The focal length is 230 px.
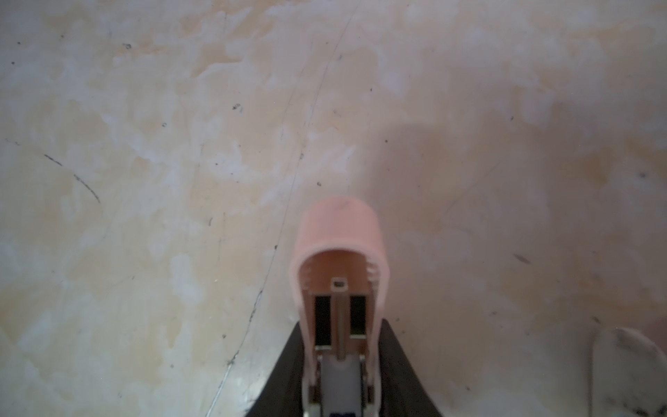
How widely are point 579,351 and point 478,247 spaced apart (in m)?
0.053

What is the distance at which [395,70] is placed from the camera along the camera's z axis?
0.112 m

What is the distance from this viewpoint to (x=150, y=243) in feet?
0.394

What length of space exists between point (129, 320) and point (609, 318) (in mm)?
216

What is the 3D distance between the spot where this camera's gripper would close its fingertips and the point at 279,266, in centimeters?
3.9

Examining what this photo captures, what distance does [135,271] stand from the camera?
12.0cm

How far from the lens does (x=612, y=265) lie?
95mm

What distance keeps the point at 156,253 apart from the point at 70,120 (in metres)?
0.092

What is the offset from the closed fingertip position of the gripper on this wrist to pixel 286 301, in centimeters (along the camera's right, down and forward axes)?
(-2.3, -0.8, 1.5)

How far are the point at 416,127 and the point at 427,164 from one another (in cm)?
1.7

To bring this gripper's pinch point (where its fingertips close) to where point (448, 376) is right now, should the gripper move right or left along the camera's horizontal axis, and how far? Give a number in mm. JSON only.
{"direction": "right", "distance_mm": 47}

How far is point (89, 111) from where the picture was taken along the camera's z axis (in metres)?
0.132

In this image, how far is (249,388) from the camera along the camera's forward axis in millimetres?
108

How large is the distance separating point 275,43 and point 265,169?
0.205ft

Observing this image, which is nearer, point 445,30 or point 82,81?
point 445,30

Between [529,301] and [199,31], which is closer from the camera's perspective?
[529,301]

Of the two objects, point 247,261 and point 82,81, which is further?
point 82,81

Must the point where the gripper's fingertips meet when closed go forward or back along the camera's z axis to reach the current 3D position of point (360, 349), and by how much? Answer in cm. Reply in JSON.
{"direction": "back", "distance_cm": 2.0}

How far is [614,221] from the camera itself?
0.096 metres

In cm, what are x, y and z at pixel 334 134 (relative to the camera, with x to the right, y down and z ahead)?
(-0.2, -3.2, 11.3)

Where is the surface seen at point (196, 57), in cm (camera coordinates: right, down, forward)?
(-7.7, -7.5, 12.6)

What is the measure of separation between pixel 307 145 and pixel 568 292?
0.417 feet

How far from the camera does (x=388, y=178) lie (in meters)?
0.108

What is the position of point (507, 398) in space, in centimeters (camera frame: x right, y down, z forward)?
(6.9, 7.5, 9.5)

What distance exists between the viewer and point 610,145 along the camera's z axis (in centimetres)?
9.9
